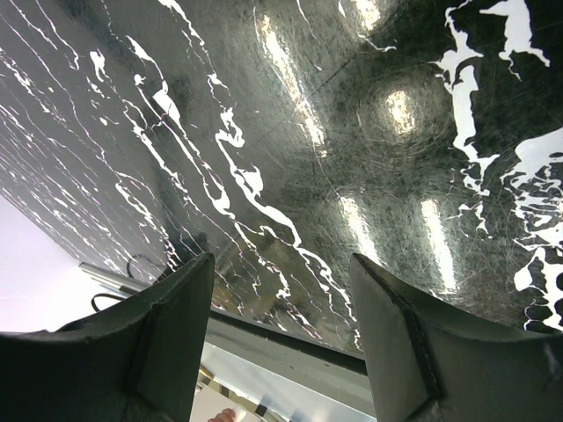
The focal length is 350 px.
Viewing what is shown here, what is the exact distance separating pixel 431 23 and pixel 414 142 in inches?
1.63

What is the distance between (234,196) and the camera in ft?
0.723

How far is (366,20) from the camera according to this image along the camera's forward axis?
4.14 inches

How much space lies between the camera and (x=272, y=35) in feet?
0.410

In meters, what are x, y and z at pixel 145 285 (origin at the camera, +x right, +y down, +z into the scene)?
(-0.231, 0.117, 0.569)

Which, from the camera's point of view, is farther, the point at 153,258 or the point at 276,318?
the point at 153,258

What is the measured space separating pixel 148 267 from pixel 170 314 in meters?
0.415

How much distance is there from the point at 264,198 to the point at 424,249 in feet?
0.301

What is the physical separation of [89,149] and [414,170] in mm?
265

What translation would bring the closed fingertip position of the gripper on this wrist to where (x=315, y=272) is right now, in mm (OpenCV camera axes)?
(23, 21, 88)

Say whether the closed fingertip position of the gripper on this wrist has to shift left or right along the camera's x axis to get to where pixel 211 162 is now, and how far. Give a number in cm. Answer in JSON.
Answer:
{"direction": "left", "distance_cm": 4.2}

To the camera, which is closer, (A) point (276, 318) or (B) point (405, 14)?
(B) point (405, 14)

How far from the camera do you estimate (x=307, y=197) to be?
183 mm

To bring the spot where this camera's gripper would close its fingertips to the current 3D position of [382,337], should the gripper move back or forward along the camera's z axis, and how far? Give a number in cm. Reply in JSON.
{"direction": "back", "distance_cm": 4.8}

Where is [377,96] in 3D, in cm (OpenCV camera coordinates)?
(3.3, -4.2, 12.1)

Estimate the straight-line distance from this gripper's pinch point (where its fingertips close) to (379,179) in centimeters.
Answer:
5.5

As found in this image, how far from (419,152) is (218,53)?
0.298 feet

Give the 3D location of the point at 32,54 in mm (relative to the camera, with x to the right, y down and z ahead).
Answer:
(-164, -105, 221)

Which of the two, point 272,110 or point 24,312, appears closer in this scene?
point 272,110

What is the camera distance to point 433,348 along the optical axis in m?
0.066

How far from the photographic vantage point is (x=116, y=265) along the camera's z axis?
581 mm

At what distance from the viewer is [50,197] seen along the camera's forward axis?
474 millimetres

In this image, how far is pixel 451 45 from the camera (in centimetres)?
9.8

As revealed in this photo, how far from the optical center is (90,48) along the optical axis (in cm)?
18.6

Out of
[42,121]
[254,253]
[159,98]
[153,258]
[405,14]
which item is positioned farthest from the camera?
[153,258]

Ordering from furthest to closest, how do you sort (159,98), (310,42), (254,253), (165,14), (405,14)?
(254,253)
(159,98)
(165,14)
(310,42)
(405,14)
